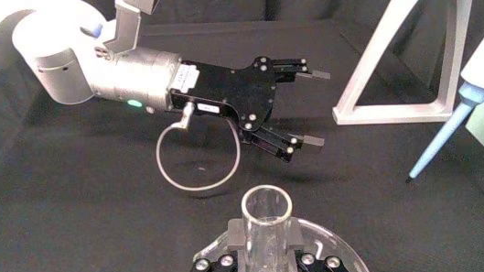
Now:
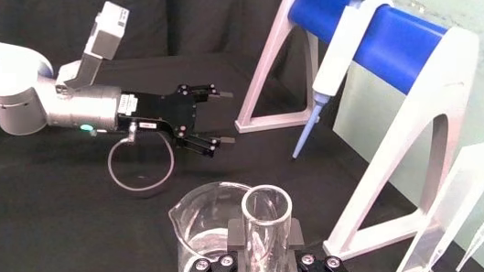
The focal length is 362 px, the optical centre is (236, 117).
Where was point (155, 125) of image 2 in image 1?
[218, 109]
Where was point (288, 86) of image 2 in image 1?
[413, 67]
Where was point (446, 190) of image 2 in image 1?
out of view
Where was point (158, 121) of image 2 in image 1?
[221, 104]
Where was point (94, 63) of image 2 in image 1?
[132, 19]
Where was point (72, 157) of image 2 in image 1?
[132, 132]
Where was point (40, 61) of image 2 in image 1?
[91, 17]
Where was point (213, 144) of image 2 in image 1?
[292, 144]
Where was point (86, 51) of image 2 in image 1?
[118, 1]
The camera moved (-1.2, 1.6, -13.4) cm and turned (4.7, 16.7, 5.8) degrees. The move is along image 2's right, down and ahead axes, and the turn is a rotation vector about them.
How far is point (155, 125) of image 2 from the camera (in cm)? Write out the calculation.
Same point in image 1: (218, 109)
Lens distortion: small
With the camera's turn undone = (218, 109) rotated by (-4.7, -16.7, -5.8) degrees = (108, 147)
Shift in x = 108 - 155 = -47 px
Pixels from centre = 108 - 236 = -128 px
Depth = (focal length * move right - pixels from centre * move ahead) / shift = (362 * (-1.2) - (-128) * (-13.4)) / (-47) = (-434.4 - 1715.2) / (-47) = -2149.6 / (-47) = 45.7 cm
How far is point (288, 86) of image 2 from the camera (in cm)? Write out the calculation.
Same point in image 1: (413, 67)
Lens distortion: small
With the camera's turn undone = (413, 67) rotated by (-4.7, -16.7, -5.8) degrees = (291, 89)
Shift in x = 291 - 288 = 3 px, too small to triangulate
Depth by eye ≈ 102.4 cm
